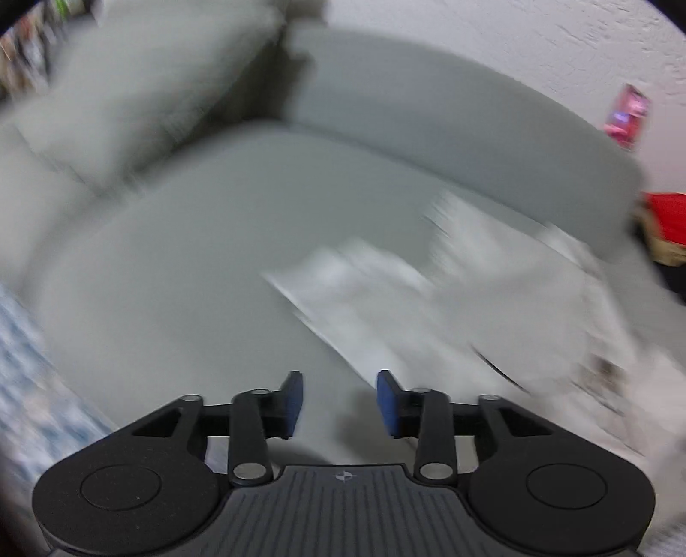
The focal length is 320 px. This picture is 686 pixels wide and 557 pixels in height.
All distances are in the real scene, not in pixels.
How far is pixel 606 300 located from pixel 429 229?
1.029 feet

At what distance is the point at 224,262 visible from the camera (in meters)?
0.279

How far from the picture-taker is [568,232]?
1.590 ft

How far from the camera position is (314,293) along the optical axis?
265mm

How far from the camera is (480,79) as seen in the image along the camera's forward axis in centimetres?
43.5

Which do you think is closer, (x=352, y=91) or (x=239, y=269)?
(x=239, y=269)

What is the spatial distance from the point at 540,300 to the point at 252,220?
0.346 meters

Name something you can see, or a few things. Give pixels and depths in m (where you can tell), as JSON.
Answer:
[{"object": "white garment", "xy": [450, 300], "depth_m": 0.300}, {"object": "patterned blue-white cloth", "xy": [25, 385]}, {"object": "grey backrest", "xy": [450, 112], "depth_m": 0.474}, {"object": "loose cushion", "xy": [141, 94], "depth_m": 0.337}, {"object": "grey sofa seat", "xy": [193, 266], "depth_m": 0.270}]

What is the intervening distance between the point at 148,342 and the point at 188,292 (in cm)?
5.7

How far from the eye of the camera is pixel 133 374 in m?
0.194

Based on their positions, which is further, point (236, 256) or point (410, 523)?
point (236, 256)

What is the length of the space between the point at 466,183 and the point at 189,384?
1.713ft

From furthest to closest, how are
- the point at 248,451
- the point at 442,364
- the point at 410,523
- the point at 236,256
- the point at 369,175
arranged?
the point at 369,175, the point at 236,256, the point at 442,364, the point at 248,451, the point at 410,523

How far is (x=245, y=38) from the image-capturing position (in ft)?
1.249

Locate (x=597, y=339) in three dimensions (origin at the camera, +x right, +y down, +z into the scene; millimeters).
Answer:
(322, 52, 313)

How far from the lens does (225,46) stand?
37.1 cm

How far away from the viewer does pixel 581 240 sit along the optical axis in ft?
1.578

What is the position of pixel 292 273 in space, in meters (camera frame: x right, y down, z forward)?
(-0.048, -0.023, 0.281)
